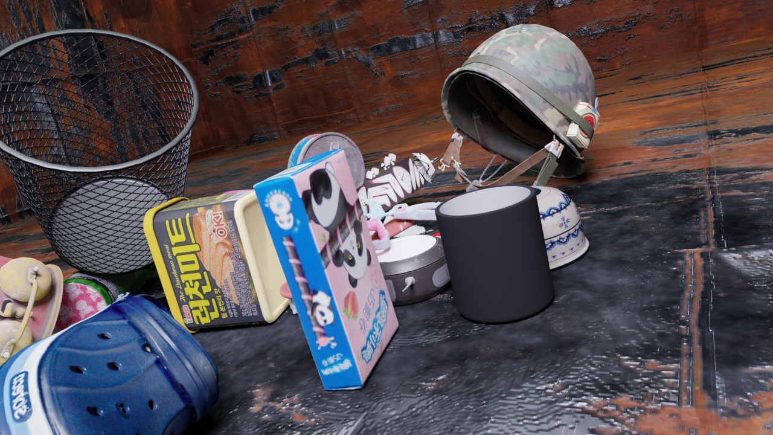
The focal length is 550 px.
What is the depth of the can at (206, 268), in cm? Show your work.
Opposite edges: (197, 198), (239, 325)
Actual size ≈ 13.3 cm
Size in pixels = √((239 − 197)² + (325 − 198)²) = 134 px
Depth = focal length × actual size / size in pixels = 550 × 13.3 / 134 = 54.6 cm
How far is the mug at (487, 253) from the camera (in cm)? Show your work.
Opposite edges: (482, 189), (508, 322)
Actual size ≈ 11.2 cm
Size in pixels = √((508 − 482)² + (322 − 189)²) = 136 px
Depth = focal length × actual size / size in pixels = 550 × 11.2 / 136 = 45.3 cm
